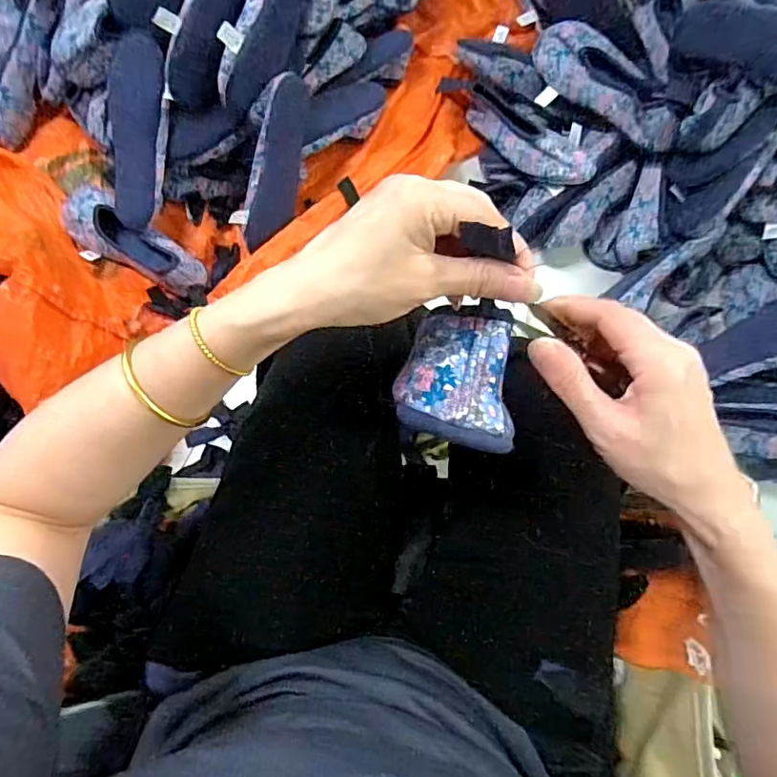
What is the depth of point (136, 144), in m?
0.791
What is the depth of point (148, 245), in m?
0.817
